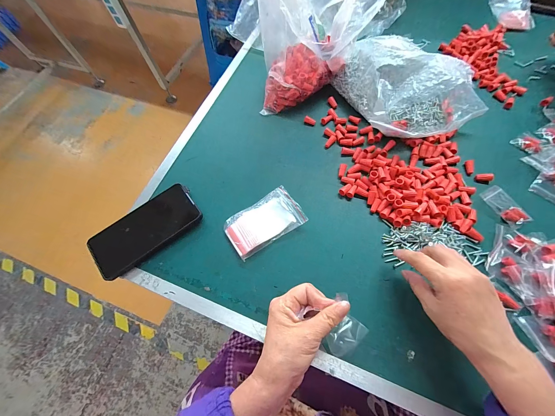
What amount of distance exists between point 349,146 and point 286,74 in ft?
0.585

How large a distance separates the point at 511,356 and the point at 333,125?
39.1 cm

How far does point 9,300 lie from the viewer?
1319mm

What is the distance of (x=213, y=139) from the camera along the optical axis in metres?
0.448

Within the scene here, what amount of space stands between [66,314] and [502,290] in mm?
1661

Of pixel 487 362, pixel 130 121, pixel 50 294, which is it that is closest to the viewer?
pixel 487 362

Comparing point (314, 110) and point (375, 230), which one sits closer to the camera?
point (375, 230)

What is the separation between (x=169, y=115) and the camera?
1.739m

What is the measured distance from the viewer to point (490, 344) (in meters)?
0.224

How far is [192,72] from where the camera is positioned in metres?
1.646

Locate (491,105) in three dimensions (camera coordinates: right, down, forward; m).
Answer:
(0.413, -0.198, 0.460)

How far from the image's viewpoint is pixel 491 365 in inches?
8.72

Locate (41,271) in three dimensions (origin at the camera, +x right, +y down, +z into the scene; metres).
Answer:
(-1.219, 0.328, 1.231)

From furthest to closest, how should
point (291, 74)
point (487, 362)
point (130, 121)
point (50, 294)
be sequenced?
point (130, 121) > point (50, 294) > point (291, 74) > point (487, 362)

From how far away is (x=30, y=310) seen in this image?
4.060 ft

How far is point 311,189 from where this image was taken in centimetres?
40.1

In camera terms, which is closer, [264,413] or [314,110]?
[264,413]

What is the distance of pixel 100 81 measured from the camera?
5.828 feet

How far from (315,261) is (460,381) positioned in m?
0.218

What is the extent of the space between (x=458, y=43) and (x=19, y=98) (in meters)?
2.604

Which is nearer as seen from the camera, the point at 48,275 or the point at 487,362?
the point at 487,362

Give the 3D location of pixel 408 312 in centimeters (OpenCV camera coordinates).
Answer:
(17.7, 14.0, 32.1)

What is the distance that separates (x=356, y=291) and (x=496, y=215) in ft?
0.794
